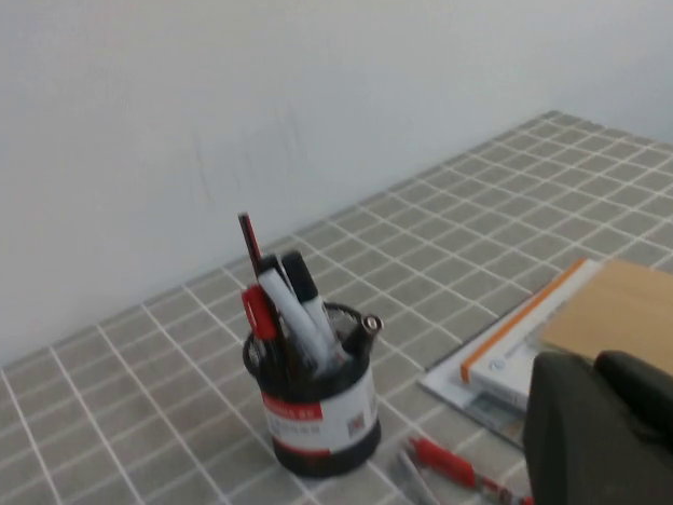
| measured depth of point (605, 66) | 40.0 in |
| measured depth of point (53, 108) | 22.9 in |
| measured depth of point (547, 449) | 3.9 in |
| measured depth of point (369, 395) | 18.0 in |
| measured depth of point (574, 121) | 37.1 in |
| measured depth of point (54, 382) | 23.9 in |
